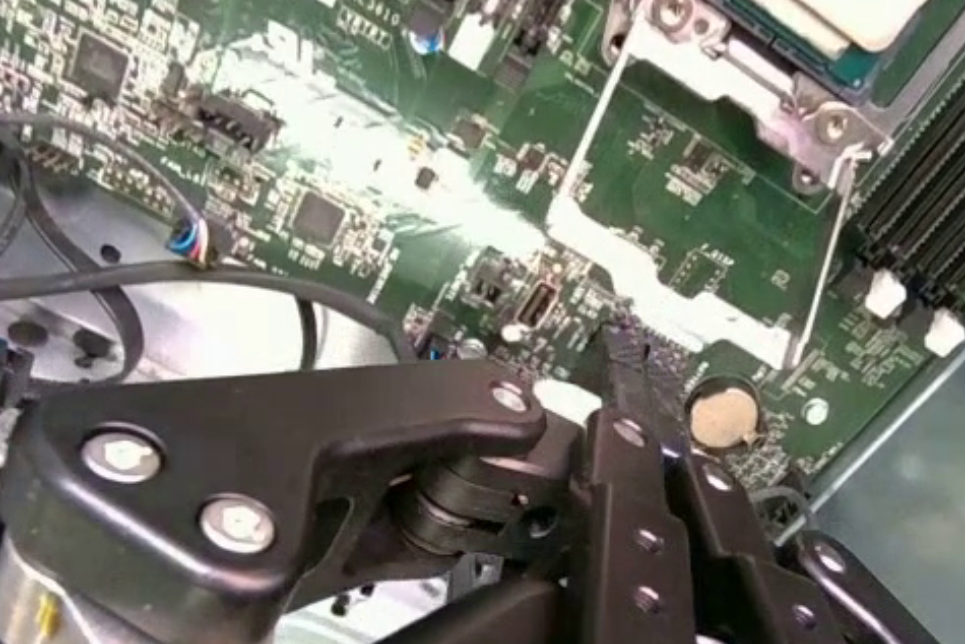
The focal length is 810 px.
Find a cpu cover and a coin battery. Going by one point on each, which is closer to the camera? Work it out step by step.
Cpu cover: pixel (732, 72), depth ≈ 17.9 cm
Coin battery: pixel (722, 413), depth ≈ 23.1 cm
Compare the depths: 17.9 < 23.1
Closer: cpu cover
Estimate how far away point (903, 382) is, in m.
0.231
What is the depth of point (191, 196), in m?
0.204
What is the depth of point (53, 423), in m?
0.069
